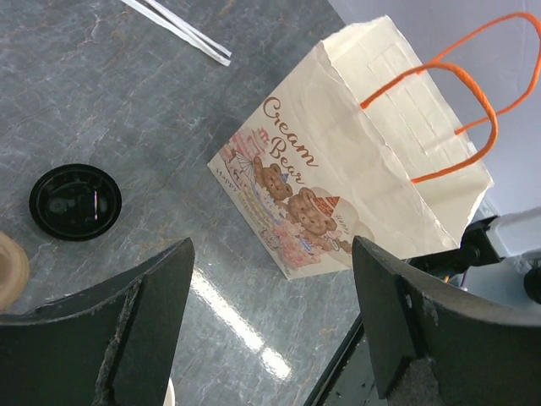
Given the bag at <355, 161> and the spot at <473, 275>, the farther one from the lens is the spot at <473, 275>.
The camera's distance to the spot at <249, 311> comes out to 45.7 cm.
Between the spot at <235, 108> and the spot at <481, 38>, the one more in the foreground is the spot at <235, 108>.
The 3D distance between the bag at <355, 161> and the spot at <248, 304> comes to 26.6 cm.
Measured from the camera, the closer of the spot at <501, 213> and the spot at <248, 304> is the spot at <248, 304>.
